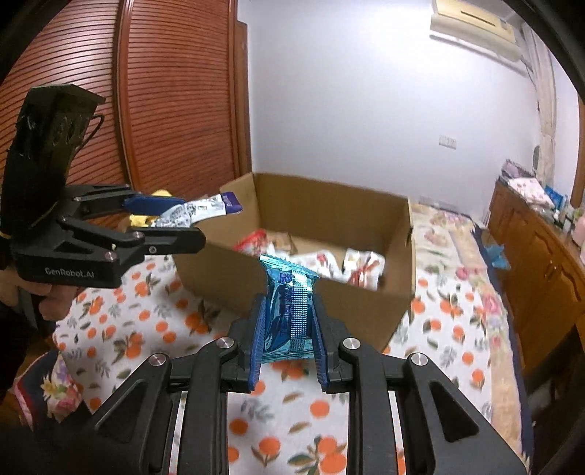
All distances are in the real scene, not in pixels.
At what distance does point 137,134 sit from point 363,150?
1.82m

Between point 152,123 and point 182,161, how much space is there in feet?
0.85

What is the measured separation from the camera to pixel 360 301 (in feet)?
0.60

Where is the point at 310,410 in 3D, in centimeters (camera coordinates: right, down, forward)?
(2.6, 17.7, 18.7)

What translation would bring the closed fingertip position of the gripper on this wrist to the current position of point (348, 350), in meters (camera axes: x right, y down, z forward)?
(0.022, 0.003, -0.056)

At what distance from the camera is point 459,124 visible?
4.324ft

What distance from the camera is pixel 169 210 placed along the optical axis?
171 mm

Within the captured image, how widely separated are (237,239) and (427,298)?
1.192 feet

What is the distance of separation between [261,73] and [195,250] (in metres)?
2.39

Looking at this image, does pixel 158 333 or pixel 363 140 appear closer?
pixel 158 333

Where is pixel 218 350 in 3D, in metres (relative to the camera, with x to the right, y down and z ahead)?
(-0.025, 0.040, 0.073)

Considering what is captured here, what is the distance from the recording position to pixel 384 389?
0.05 m

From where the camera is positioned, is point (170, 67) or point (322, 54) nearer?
point (170, 67)

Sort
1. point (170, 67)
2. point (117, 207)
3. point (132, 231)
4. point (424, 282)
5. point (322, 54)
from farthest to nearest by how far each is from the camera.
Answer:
point (322, 54) > point (170, 67) > point (424, 282) > point (117, 207) > point (132, 231)

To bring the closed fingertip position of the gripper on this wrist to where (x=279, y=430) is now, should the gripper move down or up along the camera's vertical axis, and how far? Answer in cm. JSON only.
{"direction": "down", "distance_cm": 15.3}

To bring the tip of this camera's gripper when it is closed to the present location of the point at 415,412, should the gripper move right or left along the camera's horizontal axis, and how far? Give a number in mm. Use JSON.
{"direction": "right", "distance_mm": 39}

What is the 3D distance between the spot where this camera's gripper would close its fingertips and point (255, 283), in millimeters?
111

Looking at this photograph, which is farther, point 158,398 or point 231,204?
point 231,204

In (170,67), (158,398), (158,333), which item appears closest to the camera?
(158,398)

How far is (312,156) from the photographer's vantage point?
2.12 meters

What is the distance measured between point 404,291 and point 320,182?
0.26 metres

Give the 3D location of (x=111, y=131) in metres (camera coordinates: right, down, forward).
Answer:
(-0.674, -0.428, 0.591)

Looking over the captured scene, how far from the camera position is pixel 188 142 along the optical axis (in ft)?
3.11

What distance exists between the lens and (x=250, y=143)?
227.8 centimetres

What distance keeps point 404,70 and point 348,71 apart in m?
0.51

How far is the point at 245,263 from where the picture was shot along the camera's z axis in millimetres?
222

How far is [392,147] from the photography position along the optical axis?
173.5cm
